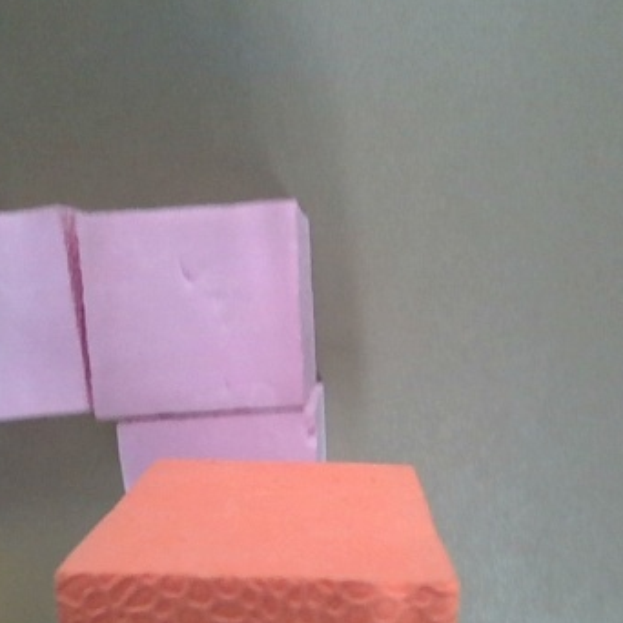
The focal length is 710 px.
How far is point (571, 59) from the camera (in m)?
0.242
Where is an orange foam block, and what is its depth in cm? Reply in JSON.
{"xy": [261, 609], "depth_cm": 10.4}
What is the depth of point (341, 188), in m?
0.251
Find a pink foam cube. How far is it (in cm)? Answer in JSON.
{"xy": [199, 321], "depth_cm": 20.1}
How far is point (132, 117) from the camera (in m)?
0.249
